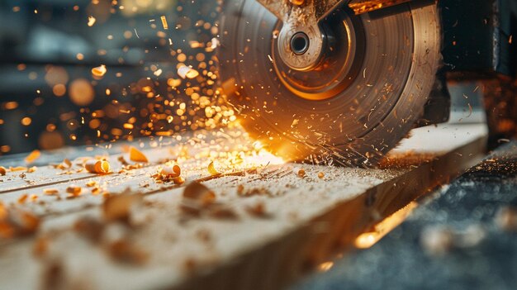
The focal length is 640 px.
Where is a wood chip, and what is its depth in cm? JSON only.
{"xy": [127, 253], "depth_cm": 32.2}
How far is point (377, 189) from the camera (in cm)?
45.9
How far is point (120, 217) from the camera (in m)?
0.37
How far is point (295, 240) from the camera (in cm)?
35.0
